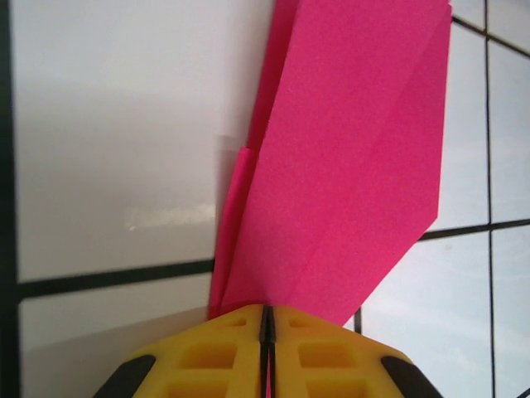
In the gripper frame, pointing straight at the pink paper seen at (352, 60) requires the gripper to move up.
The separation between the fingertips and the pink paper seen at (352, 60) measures 0.086 m.
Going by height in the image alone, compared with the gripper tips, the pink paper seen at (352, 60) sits higher.
